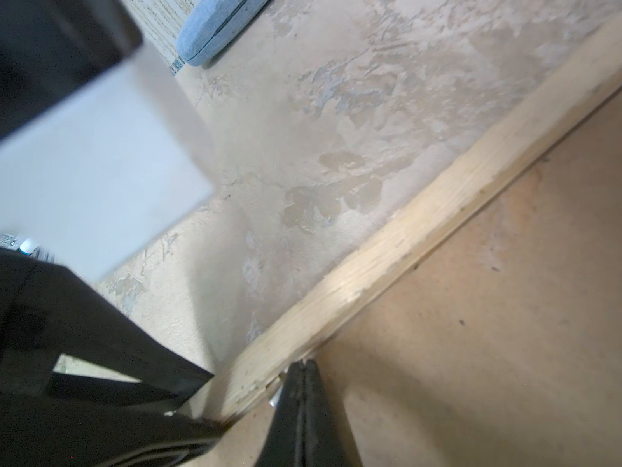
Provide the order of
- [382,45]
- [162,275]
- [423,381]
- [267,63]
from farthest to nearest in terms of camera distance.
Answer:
[267,63]
[162,275]
[382,45]
[423,381]

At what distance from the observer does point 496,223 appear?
92 mm

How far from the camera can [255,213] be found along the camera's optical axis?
0.166m

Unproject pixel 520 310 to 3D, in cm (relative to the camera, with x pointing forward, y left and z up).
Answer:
(8.1, -6.3, -2.2)

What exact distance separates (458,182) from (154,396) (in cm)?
14.4

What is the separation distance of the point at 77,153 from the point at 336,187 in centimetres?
11.8

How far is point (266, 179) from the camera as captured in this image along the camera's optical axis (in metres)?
0.172

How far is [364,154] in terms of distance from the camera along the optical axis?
0.140 meters

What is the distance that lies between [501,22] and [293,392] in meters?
0.176

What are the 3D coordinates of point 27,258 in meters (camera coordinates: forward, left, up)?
(0.078, 0.088, -0.007)

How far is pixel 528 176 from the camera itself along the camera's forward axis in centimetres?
9.3

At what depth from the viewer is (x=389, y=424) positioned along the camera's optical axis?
0.086 meters

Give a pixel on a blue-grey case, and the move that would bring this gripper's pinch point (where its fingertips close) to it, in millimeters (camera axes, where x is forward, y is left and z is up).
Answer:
(216, 28), offset (166, 92, 244)

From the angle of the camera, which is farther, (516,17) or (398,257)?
(516,17)

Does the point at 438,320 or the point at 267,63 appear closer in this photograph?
the point at 438,320

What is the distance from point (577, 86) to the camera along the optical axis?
8.8 centimetres

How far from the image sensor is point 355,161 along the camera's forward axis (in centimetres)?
14.1

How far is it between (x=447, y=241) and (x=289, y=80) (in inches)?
6.57
